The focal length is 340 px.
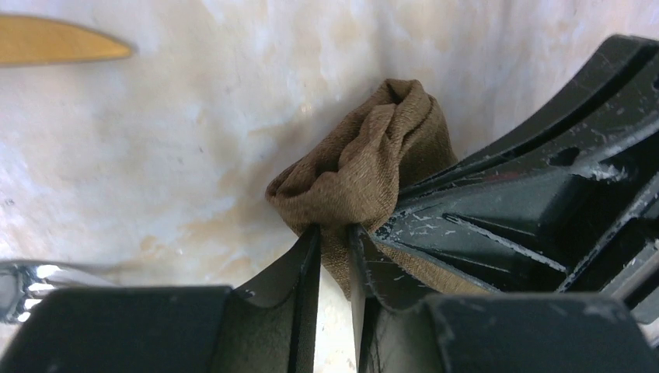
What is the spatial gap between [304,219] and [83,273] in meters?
0.08

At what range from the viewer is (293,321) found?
83 millimetres

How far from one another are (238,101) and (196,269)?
70 millimetres

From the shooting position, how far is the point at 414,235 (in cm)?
14.3

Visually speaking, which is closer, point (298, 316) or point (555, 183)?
point (298, 316)

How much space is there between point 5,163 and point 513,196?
6.76 inches

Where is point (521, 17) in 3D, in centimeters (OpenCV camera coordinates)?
(10.1, -9.2, 18.0)

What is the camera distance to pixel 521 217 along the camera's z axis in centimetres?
13.2

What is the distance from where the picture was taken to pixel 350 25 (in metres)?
0.14

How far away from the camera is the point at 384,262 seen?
0.319 ft

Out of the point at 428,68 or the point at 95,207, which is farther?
the point at 428,68

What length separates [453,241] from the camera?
14.2 centimetres

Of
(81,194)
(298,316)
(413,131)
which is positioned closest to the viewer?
(298,316)

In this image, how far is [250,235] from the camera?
0.14 m

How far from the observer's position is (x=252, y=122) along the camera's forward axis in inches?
5.20

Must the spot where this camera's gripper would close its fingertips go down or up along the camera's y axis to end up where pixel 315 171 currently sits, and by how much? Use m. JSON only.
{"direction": "up", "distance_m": 0.025}

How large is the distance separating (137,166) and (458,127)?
15.2 centimetres

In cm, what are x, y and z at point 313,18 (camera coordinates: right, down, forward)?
(-0.9, -6.7, 13.3)

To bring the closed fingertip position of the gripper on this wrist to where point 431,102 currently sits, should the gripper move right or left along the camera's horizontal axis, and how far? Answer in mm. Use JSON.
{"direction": "right", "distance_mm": 42}

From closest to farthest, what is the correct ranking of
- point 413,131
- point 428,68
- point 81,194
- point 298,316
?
1. point 298,316
2. point 81,194
3. point 413,131
4. point 428,68

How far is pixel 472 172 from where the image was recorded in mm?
135

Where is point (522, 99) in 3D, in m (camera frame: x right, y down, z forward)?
(0.111, -0.051, 0.197)

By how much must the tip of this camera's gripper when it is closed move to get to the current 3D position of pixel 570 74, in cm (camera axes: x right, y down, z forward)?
(14.9, -9.0, 6.1)

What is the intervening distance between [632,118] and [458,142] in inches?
3.35

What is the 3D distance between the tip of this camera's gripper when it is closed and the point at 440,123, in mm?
67

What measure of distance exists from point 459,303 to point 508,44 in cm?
18.7

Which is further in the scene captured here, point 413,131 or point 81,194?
point 413,131
